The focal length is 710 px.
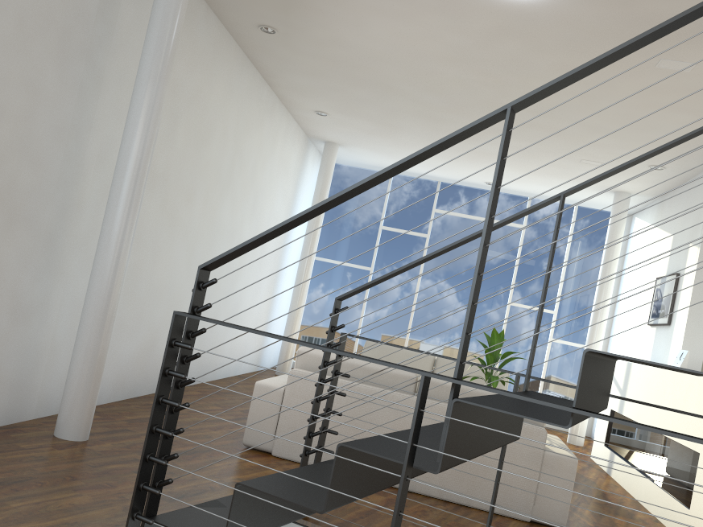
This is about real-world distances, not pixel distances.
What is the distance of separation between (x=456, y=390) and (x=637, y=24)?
8.46 ft

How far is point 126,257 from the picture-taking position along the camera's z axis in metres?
3.13

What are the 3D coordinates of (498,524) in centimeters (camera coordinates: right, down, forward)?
(65, 117, 320)

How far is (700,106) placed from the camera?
4295 millimetres

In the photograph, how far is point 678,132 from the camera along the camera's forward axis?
15.8 feet

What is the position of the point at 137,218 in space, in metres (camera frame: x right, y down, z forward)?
(-0.96, -0.20, 3.16)

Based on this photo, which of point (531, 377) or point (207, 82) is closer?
point (531, 377)

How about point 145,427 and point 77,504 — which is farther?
point 145,427

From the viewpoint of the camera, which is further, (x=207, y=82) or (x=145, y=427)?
(x=207, y=82)

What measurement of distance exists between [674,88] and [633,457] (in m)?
2.43

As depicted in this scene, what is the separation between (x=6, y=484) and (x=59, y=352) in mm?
1110

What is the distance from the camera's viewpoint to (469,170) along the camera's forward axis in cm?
720

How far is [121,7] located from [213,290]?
2.47 metres

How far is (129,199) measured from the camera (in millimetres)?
3106

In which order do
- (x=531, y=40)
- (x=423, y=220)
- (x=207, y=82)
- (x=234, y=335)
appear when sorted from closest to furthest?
(x=531, y=40) < (x=207, y=82) < (x=234, y=335) < (x=423, y=220)

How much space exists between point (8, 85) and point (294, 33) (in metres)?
2.15

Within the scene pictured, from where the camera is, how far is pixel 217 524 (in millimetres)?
1913

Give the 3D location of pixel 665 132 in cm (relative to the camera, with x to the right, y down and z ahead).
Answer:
(211, -88, 488)

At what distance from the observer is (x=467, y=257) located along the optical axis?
26.2 ft

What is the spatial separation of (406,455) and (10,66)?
2119 millimetres

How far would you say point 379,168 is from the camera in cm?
804

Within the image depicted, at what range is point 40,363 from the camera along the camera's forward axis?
3227 millimetres

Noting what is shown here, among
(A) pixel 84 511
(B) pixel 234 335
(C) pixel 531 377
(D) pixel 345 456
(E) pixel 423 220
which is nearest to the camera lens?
(D) pixel 345 456
